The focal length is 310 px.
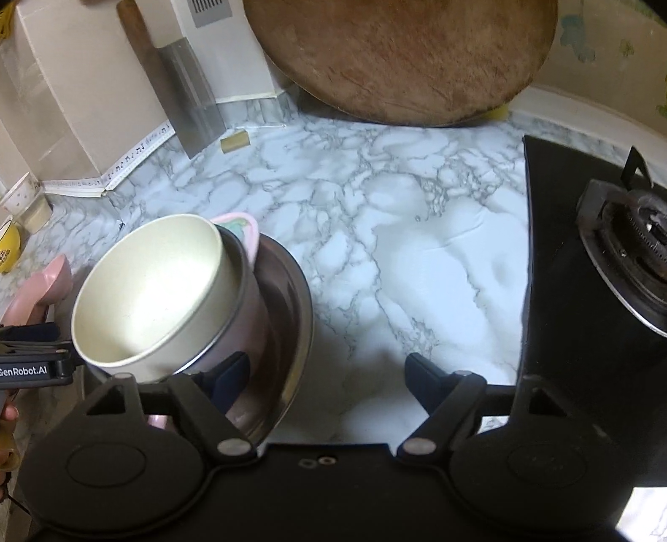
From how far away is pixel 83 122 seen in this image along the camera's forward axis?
0.936ft

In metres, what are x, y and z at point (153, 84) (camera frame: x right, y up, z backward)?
(-0.267, 0.285, -0.354)

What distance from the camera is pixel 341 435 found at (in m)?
0.179

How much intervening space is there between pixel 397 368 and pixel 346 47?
374 mm

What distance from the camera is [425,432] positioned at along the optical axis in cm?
6.1

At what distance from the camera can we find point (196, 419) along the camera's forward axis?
0.063 m

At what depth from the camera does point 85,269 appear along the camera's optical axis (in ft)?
1.115

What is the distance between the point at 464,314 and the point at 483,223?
10.4cm

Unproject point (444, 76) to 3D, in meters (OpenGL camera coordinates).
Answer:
(0.139, 0.245, -0.322)

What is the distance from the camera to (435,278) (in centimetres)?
24.3

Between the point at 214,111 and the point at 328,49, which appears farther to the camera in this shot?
the point at 214,111

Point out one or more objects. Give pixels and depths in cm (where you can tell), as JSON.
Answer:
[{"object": "pink bowl", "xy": [250, 330]}, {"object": "gas stove", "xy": [609, 258]}, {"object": "cream bowl", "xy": [153, 292], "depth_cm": 19.5}, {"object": "steel bowl", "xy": [292, 313], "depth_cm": 17.9}, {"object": "pink plate", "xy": [39, 288]}, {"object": "yellow bowl", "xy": [8, 250]}]

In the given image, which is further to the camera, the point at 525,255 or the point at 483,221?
the point at 483,221

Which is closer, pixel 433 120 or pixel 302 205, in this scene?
pixel 302 205

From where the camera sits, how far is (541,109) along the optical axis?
38.0cm

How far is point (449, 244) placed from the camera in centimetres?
26.3

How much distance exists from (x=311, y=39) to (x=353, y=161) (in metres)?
0.181

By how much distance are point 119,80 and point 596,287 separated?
0.613 metres
